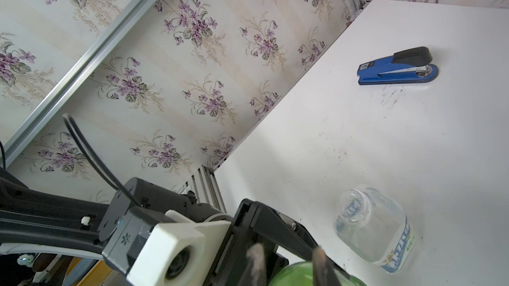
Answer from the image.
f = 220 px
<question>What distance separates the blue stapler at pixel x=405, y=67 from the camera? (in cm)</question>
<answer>About 43.8 cm</answer>
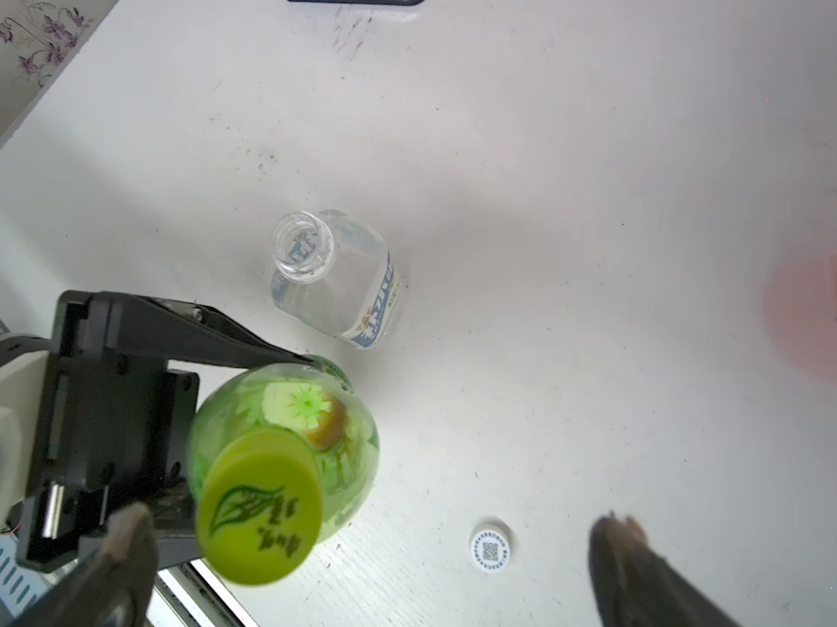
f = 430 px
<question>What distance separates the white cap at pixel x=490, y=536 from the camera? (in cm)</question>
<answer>About 33.6 cm</answer>
